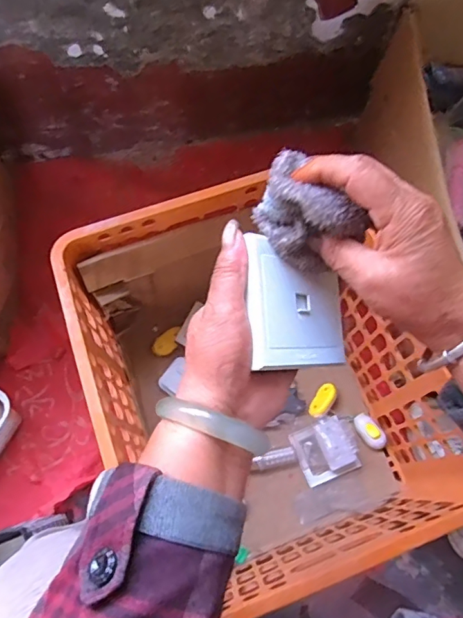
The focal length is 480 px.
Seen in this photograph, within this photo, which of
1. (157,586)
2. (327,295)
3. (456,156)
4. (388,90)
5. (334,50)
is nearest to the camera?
(157,586)

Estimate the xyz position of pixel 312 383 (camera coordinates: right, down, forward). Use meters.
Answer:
(0.137, 0.125, 0.807)

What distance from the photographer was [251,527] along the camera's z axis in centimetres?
72.7

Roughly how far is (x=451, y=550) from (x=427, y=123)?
0.642 m

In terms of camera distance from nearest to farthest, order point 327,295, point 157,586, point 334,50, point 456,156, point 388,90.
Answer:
1. point 157,586
2. point 327,295
3. point 456,156
4. point 388,90
5. point 334,50

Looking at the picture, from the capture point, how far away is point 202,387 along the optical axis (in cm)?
28.6

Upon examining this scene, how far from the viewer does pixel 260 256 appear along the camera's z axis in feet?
0.995

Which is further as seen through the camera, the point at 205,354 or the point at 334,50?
the point at 334,50

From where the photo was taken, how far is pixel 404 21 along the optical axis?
71.6cm

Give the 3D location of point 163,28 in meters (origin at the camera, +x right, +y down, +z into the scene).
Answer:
(-0.111, -0.455, 0.777)

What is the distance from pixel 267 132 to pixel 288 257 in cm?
81.0

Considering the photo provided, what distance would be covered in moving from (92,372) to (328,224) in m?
0.360

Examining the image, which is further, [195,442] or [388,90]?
[388,90]

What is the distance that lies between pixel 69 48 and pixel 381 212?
2.290ft

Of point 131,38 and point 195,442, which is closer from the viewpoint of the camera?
point 195,442

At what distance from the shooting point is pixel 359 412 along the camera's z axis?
795 millimetres

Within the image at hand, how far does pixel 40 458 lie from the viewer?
77.6cm

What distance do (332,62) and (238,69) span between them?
180 mm

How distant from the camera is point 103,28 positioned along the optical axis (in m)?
0.739

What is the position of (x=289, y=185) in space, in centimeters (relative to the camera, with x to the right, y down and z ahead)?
(3.4, -7.3, 28.2)

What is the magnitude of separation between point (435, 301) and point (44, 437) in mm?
708

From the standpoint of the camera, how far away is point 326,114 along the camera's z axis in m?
1.025

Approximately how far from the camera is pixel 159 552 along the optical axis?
251mm
